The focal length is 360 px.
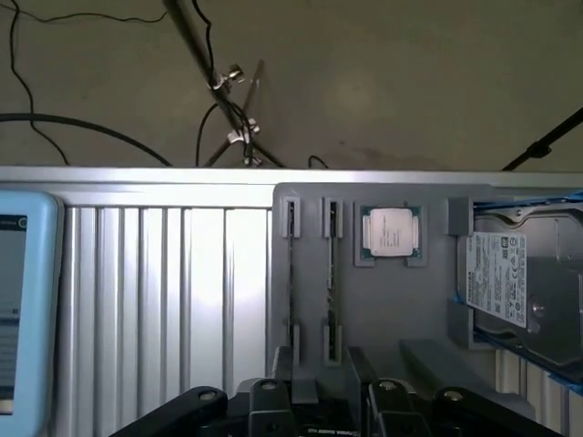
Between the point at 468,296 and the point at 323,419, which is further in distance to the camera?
the point at 468,296

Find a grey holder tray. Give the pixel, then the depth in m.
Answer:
[383, 319], 0.327 m

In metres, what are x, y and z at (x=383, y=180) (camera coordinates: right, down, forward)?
(0.087, -0.039, 0.334)

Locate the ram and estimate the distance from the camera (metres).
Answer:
(330, 273), 0.318 metres

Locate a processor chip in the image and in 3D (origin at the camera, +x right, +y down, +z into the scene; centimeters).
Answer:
(392, 233), at (8.9, 1.0, 31.5)

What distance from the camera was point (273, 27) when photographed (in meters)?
1.206

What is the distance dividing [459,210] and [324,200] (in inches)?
4.61

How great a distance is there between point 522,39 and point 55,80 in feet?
5.271

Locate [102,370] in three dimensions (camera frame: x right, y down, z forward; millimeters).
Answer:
(-173, 137, 327)

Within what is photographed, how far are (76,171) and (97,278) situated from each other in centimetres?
10.1

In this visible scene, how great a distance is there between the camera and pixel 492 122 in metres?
1.225

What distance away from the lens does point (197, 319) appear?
1.089 feet

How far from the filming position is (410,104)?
47.89 inches

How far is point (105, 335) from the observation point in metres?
0.328

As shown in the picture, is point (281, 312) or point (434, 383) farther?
point (281, 312)

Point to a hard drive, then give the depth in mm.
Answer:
[514,282], 243 mm

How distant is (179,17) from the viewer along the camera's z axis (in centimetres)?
33.4

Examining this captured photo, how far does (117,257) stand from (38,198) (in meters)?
0.080

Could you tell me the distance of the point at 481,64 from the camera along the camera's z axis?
4.036ft

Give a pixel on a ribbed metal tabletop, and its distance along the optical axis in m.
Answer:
[172, 300], 0.331 m

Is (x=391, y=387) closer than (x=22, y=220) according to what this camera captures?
Yes

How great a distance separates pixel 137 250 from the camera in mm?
331
